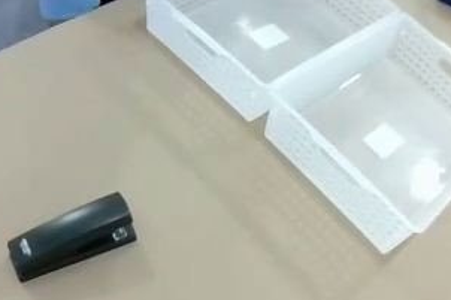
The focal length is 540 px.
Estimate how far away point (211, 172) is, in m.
0.579
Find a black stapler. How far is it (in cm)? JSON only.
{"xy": [72, 236], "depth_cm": 47.7}
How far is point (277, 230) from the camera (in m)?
0.550
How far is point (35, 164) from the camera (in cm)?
56.3
